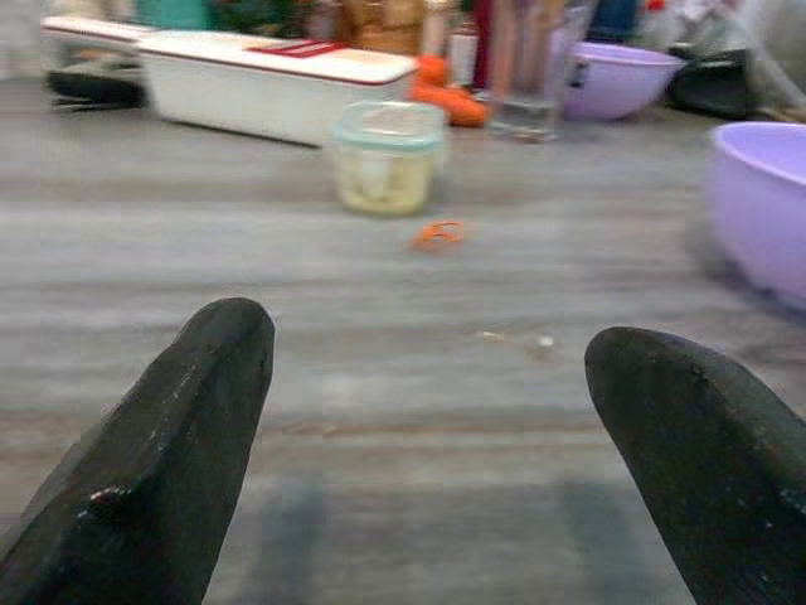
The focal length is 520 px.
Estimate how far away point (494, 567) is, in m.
0.127
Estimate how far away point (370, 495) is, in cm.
14.2
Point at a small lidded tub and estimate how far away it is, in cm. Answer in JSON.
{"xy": [387, 154], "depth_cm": 26.9}
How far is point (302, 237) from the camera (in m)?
0.270
